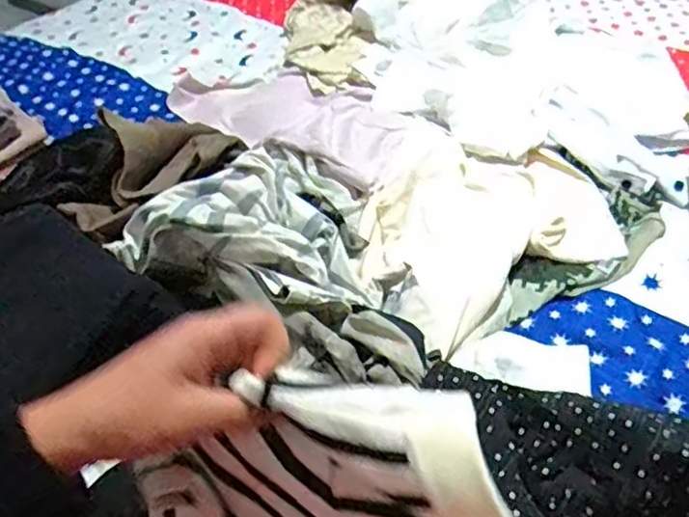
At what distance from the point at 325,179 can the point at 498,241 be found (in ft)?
0.695

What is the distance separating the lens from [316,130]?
0.830 m

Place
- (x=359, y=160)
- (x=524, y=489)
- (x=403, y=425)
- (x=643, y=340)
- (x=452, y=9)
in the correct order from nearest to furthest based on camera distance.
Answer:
(x=403, y=425) < (x=524, y=489) < (x=643, y=340) < (x=359, y=160) < (x=452, y=9)

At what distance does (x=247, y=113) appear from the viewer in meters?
1.013

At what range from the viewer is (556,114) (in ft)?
2.821

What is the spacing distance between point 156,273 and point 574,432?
0.443 meters

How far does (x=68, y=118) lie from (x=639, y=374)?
0.900m

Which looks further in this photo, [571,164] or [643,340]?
[571,164]

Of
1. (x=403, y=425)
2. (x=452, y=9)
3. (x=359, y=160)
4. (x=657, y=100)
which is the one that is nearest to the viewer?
(x=403, y=425)

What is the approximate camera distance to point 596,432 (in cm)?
48.3

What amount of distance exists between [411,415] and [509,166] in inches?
21.77

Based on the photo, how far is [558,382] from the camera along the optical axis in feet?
1.944

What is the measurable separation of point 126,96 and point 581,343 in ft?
2.692

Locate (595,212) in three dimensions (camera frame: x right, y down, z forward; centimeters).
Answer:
(28.5, -5.2, 73.9)

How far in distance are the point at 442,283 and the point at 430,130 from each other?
28.0 cm

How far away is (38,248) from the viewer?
825 millimetres

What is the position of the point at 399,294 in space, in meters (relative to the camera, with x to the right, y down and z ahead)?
(0.056, 0.037, 0.662)

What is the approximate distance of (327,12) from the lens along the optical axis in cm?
117.0

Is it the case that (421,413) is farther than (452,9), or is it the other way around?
(452,9)

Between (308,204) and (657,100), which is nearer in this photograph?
(308,204)

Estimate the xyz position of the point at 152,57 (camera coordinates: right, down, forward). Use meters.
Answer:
(-0.345, -0.362, 1.173)

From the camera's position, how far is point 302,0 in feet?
4.008

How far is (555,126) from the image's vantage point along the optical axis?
2.775ft
